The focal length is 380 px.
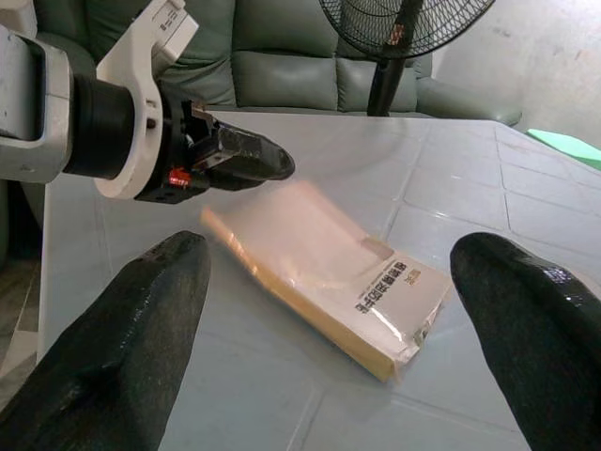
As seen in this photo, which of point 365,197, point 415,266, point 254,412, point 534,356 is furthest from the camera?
point 365,197

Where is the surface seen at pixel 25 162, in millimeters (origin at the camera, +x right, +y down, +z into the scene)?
(-113, -25, 158)

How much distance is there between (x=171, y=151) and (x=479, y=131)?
63.6cm

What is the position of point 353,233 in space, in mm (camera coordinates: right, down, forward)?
(45, 10, 314)

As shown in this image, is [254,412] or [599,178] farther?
[599,178]

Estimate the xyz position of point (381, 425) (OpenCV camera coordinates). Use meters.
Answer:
(0.039, 0.097, 0.181)

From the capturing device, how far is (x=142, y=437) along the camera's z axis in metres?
0.07

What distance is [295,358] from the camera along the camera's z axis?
20.2 cm

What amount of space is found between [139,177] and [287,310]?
0.366 ft

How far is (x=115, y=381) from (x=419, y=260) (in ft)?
0.90

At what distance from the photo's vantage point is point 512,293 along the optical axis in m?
0.08

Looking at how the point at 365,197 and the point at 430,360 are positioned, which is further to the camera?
the point at 365,197

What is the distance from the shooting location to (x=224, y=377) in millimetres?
184

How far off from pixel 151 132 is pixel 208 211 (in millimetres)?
105

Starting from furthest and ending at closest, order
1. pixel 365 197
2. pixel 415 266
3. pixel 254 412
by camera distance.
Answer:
pixel 365 197 > pixel 415 266 > pixel 254 412

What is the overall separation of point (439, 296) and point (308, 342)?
11.0 centimetres

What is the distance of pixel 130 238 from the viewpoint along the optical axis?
25.3cm

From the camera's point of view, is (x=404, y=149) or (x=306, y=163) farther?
(x=404, y=149)

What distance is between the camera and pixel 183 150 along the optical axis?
0.20 m

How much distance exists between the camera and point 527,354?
2.84 inches

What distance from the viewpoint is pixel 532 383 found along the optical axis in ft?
0.23

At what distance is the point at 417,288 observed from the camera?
0.889 ft

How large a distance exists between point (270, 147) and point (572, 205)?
0.43m
